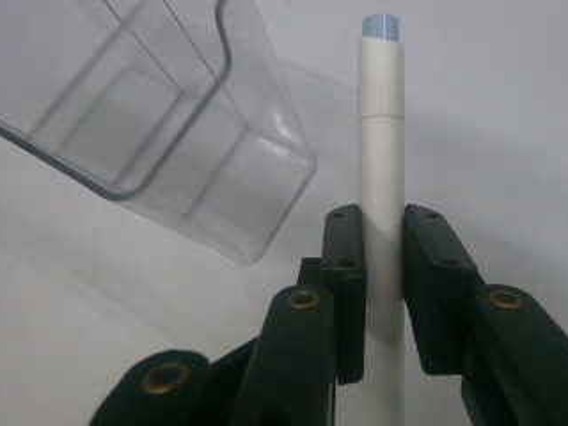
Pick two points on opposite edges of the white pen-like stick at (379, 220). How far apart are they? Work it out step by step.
Physical size ≈ 1.0 cm
Edge pixels: (364, 220), (402, 220)
Apparent size = 402 - 364 = 38 px
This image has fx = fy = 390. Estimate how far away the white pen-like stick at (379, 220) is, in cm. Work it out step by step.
Depth = focal length * physical size / apparent size = 390 * 1.0 / 38 = 10.3 cm
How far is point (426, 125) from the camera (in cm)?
18.5
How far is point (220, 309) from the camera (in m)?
0.167
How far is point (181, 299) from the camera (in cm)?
17.0
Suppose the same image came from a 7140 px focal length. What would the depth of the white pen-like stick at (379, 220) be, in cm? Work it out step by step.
Depth = focal length * physical size / apparent size = 7140 * 1.0 / 38 = 187.9 cm
